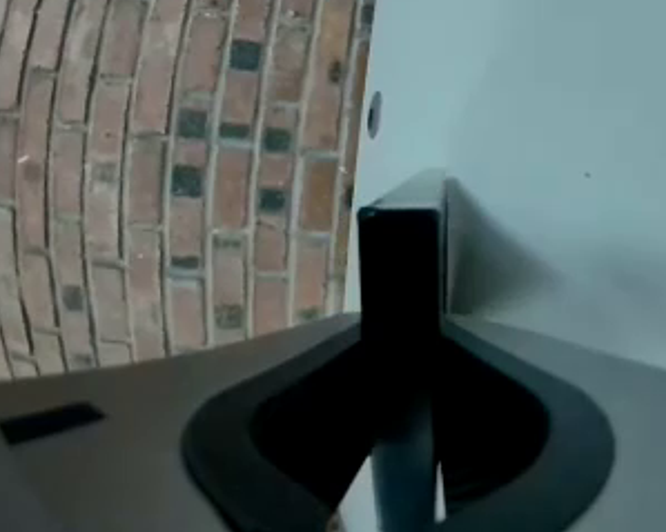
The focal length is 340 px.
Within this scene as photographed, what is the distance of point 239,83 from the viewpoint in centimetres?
41.9

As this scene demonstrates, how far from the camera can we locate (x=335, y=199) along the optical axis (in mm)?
495

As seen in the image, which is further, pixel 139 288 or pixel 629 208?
pixel 139 288

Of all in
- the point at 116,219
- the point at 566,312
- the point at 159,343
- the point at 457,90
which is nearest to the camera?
the point at 566,312

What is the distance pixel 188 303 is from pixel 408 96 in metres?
0.424

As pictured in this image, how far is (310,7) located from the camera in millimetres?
391

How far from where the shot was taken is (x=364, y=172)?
429 mm

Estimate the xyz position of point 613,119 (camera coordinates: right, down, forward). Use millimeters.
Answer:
(104, -49, 89)

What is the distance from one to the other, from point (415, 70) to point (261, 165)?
26.7 centimetres

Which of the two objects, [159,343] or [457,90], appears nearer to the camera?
[457,90]

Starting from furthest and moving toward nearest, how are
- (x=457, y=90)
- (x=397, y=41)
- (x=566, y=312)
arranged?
1. (x=397, y=41)
2. (x=457, y=90)
3. (x=566, y=312)

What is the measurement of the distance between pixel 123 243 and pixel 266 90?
0.969 ft

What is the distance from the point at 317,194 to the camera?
489 mm

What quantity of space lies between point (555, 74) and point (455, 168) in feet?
0.328

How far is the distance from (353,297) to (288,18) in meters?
0.407

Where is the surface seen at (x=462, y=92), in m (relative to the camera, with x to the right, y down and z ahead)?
(0.085, -0.114, 0.192)

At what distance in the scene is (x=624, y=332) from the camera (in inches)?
3.88

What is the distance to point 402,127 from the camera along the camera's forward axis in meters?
0.298

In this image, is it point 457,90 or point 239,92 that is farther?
point 239,92

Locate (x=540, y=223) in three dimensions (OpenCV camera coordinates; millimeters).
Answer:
(95, -15, 137)

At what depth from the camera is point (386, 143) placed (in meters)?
0.342

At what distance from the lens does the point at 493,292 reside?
7.00 inches

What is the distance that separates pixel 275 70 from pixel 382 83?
6.41 inches
